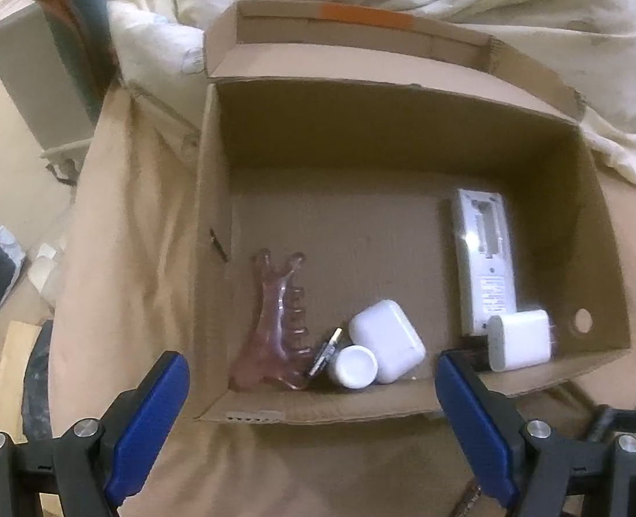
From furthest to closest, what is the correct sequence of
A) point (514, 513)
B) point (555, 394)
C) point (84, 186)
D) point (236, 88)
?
point (84, 186), point (555, 394), point (236, 88), point (514, 513)

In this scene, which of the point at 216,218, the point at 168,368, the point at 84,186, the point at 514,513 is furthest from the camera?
the point at 84,186

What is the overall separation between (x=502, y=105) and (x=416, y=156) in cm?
8.5

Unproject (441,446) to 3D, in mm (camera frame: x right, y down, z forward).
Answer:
(89, 135, 219)

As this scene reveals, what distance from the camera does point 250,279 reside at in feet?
0.832

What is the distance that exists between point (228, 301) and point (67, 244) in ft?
0.613

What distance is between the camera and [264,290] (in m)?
0.252

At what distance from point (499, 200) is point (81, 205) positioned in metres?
0.397

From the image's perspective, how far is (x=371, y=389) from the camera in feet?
0.725

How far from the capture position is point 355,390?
21.3cm

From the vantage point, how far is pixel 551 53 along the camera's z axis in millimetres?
334

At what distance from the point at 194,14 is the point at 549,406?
0.476m

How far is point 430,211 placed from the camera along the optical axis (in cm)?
28.8

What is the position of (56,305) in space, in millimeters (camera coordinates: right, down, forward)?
(-234, 43, 254)

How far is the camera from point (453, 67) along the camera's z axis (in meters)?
0.309

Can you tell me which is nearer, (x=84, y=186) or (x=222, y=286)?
(x=222, y=286)

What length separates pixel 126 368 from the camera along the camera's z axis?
22.9cm

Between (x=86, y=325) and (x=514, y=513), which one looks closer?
(x=514, y=513)

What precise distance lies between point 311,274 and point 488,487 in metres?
0.207

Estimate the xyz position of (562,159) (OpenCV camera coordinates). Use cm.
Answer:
(20.8, -8.4, 24.1)

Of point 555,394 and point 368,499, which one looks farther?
point 555,394

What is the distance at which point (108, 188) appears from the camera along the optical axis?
0.303 m

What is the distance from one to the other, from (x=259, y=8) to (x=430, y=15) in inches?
8.52
